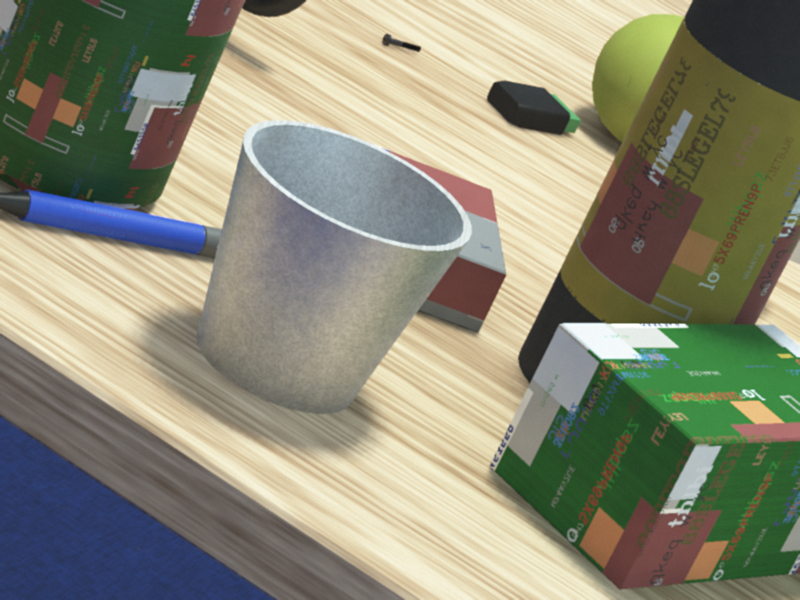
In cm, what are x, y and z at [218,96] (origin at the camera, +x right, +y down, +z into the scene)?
(-7.7, -8.6, 132.6)

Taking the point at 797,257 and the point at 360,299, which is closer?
the point at 360,299

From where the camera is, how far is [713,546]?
109.5cm

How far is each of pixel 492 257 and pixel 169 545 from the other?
129.8 cm

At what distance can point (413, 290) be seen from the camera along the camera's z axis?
1.074 metres

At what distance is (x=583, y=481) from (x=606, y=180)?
14.5 centimetres

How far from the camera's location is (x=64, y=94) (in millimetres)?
1136

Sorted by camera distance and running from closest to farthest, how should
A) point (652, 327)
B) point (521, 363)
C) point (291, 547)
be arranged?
point (291, 547) → point (652, 327) → point (521, 363)

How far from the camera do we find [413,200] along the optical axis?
3.680 ft

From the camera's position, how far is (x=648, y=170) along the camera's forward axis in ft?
3.786

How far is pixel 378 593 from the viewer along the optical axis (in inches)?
39.85

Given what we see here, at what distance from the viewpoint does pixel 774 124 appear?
1130 millimetres

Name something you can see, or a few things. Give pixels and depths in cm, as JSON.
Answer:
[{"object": "box", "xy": [664, 449], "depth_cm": 105.9}, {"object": "cup", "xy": [317, 273], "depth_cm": 105.9}]

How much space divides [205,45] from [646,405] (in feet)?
0.713

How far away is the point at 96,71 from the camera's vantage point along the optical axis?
44.54 inches

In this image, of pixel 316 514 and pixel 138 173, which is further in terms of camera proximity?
pixel 138 173

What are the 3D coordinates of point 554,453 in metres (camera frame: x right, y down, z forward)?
(0.054, 0.054, 1.094)

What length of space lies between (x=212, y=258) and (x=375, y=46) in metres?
0.313
